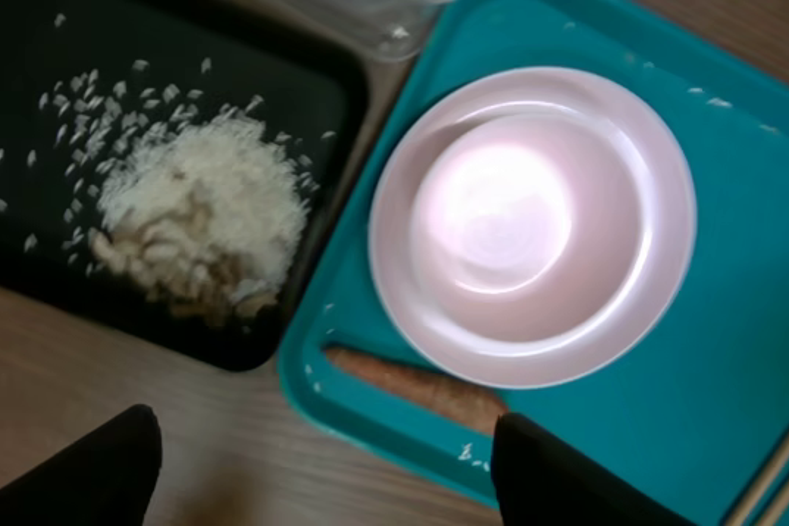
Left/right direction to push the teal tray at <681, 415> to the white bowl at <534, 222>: left.
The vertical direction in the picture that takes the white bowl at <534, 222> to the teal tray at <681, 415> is down.
